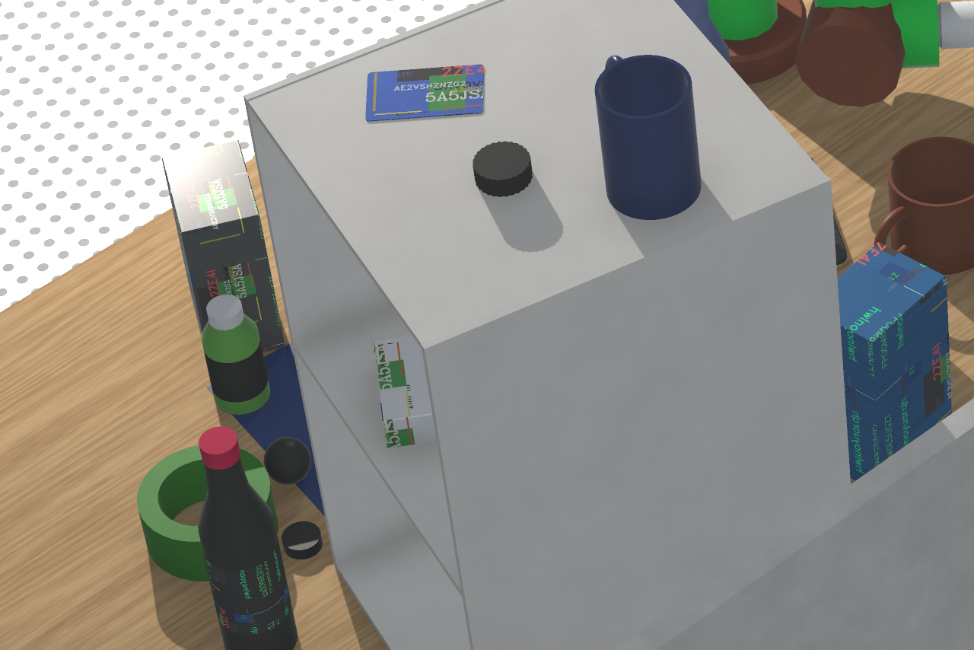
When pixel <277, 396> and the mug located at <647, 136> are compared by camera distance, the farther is pixel <277, 396>.
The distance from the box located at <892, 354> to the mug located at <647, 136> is 0.53 m.
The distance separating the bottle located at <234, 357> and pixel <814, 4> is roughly 0.62 m.
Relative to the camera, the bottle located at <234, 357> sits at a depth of 3.48 m.
